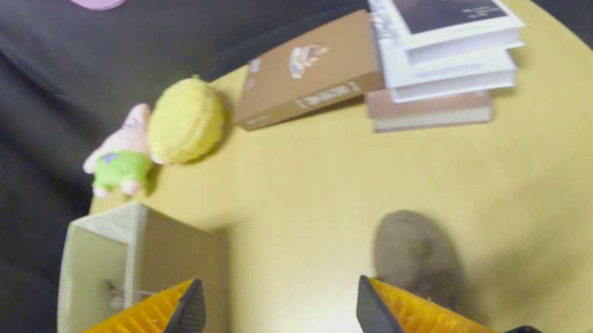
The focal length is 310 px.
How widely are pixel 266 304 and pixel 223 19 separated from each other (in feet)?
2.525

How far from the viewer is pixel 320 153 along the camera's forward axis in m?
0.468

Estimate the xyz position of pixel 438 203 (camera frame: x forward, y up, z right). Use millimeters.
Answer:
(341, -50, 169)

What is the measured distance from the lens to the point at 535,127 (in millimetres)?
326

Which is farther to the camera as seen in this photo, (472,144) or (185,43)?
(185,43)

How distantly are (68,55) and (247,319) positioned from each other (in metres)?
0.997

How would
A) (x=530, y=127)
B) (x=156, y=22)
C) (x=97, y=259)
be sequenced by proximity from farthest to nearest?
(x=156, y=22)
(x=97, y=259)
(x=530, y=127)

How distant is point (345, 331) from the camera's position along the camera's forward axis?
301 millimetres

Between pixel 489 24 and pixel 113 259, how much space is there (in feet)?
2.261

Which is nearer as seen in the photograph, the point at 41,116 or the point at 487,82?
the point at 487,82

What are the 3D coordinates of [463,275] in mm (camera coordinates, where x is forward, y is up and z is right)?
(280, -133, 179)

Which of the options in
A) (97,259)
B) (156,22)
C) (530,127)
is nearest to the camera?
(530,127)

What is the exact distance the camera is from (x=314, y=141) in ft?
1.594

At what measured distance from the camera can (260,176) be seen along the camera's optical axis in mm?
496

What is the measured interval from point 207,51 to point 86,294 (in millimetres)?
769

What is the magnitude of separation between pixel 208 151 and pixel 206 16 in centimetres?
45.0

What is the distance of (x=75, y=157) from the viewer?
90.5 centimetres

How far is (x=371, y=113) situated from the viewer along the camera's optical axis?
41.2 cm

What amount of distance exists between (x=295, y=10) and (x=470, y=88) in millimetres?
559

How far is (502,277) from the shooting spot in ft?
0.841

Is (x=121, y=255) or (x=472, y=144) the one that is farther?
(x=121, y=255)

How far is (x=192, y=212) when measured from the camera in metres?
0.521

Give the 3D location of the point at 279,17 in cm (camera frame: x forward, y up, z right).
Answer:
(73.8, 45.2, -4.1)
